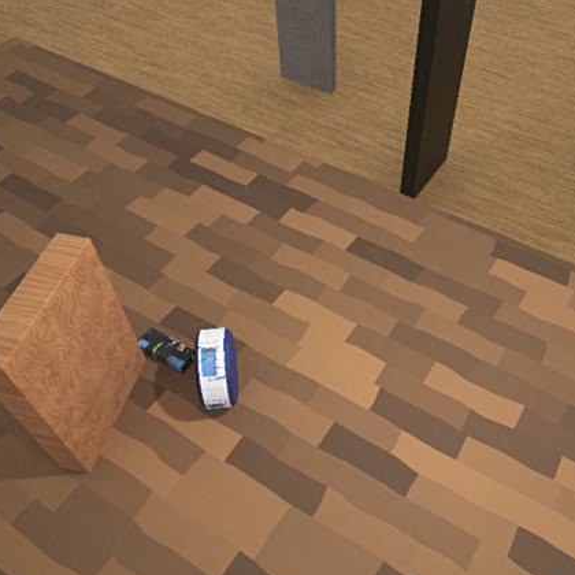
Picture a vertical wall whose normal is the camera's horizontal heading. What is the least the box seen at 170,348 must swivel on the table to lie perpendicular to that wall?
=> 53 degrees
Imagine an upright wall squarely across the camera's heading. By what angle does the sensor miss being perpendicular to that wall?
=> 40 degrees
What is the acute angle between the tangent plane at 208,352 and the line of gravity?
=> 81 degrees
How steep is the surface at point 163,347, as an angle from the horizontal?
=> 1 degree
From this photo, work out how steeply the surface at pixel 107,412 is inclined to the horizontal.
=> 90 degrees
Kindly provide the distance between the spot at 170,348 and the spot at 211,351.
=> 10.6 centimetres
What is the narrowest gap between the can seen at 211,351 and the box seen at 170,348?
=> 1.8 centimetres
